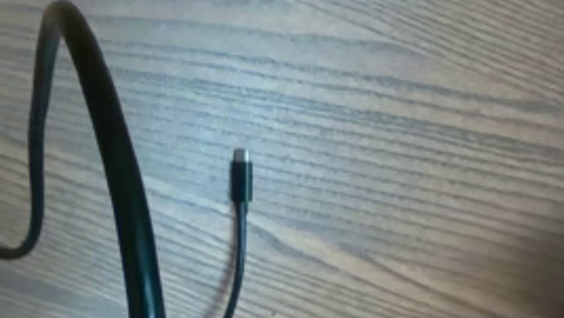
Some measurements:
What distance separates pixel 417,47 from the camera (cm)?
41.9
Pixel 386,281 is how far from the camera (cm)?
41.8
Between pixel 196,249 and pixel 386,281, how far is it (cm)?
11.6
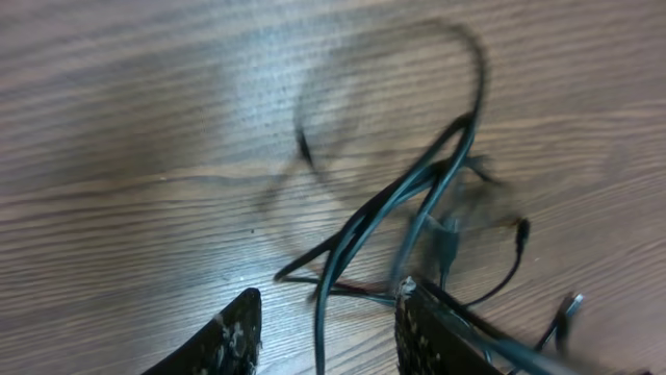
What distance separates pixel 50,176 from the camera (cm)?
19.3
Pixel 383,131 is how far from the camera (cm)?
25.2
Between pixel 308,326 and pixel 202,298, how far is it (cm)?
8.6
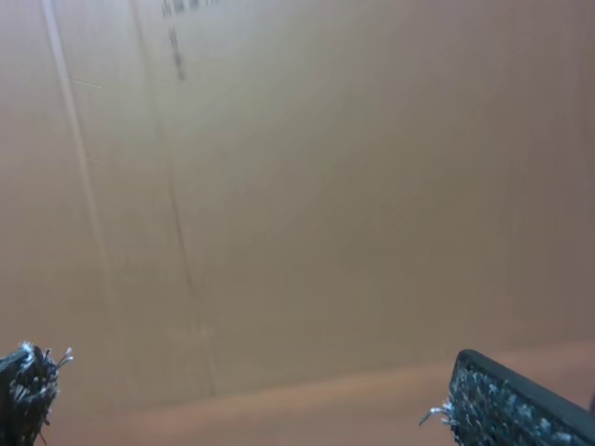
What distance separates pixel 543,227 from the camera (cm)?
63.6
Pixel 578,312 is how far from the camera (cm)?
64.7
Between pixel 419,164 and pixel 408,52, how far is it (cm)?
16.5
